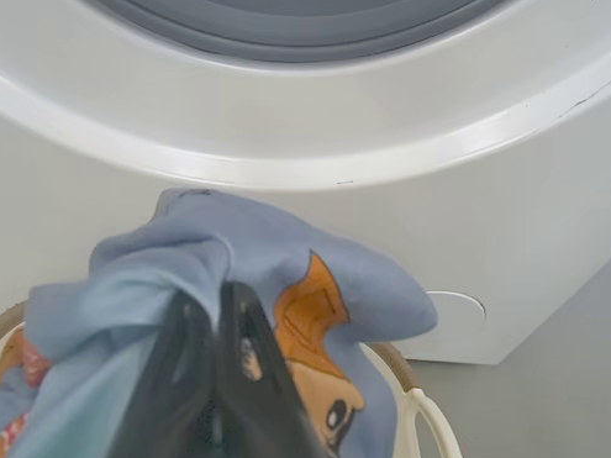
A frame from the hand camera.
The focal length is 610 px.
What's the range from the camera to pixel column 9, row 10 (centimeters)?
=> 28.0 cm.
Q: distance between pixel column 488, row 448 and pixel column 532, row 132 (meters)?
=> 0.308 m.
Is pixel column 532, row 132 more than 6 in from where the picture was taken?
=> Yes.
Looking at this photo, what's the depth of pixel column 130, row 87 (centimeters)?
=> 32.4 cm.
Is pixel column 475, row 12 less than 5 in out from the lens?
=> No.
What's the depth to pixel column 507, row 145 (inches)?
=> 14.2 in.
